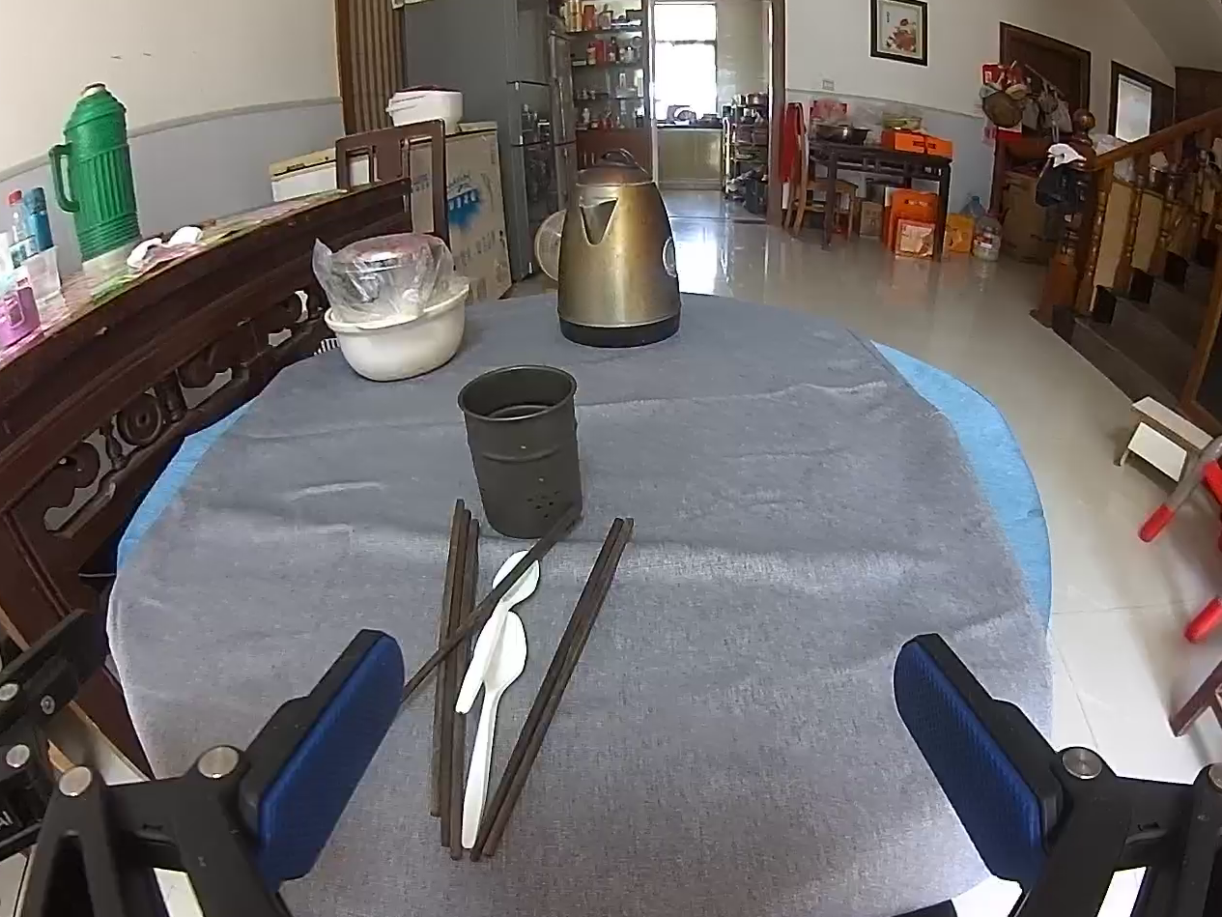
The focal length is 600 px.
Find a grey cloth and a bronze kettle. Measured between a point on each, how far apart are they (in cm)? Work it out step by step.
Grey cloth: pixel (728, 797), depth: about 24.8 cm
Bronze kettle: pixel (621, 296), depth: about 66.5 cm
Difference across the image: about 35.5 cm
Depth difference = 66.5 - 24.8 = 41.7 cm
Straight-line distance = sqrt(difference across the image^2 + depth difference^2) = sqrt(35.5^2 + 41.7^2) = 54.8 cm
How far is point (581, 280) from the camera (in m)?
0.668
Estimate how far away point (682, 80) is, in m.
4.068
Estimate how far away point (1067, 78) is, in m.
3.159
